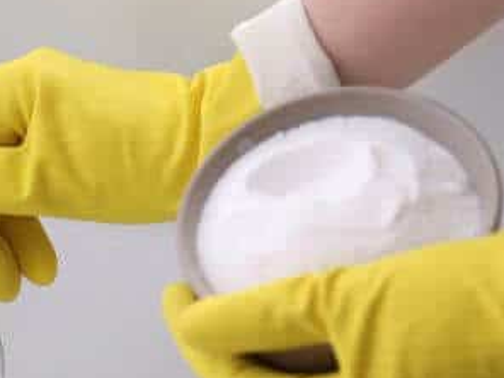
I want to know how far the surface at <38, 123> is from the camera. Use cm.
Somewhere near 93.3 cm.
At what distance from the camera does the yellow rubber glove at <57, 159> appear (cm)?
It's about 93.5 cm away.
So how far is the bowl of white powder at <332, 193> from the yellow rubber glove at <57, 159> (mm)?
Roughly 148 mm in a straight line.
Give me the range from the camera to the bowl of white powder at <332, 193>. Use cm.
Its depth is about 81.8 cm.
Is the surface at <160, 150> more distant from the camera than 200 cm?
no
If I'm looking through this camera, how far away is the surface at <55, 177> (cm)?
93.7 cm, roughly.
